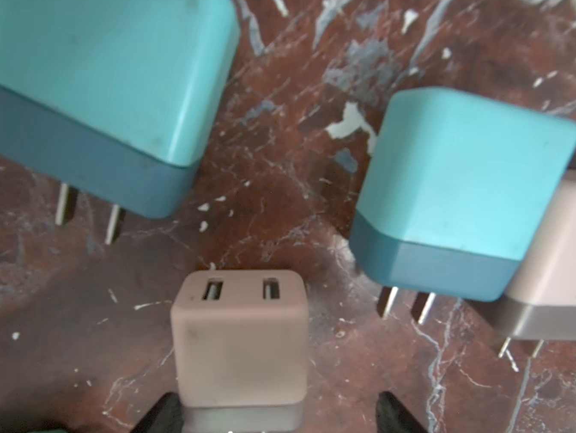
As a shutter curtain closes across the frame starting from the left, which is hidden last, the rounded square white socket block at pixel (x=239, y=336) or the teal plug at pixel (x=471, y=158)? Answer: the teal plug
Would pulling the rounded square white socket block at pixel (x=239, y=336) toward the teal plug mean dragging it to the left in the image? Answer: no
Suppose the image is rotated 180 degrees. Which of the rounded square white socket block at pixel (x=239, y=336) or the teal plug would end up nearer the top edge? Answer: the rounded square white socket block
